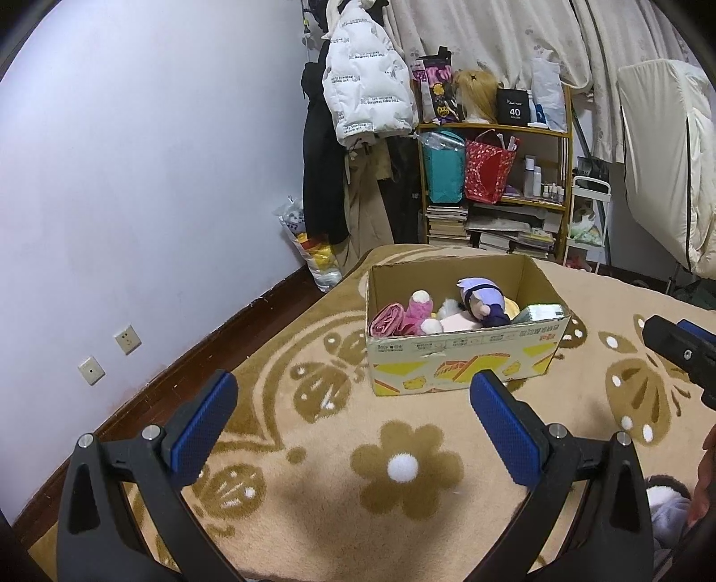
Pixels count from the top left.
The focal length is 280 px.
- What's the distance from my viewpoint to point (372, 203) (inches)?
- Maybe 47.6 in.
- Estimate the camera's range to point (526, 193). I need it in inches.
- 40.2 in or so.
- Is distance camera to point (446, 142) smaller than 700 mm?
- no
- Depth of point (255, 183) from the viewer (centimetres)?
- The camera is 111.2 cm from point (255, 183).
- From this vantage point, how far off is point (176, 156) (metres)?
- Somewhere near 0.780 m.
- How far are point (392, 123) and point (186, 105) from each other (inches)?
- They're about 31.2 in apart.
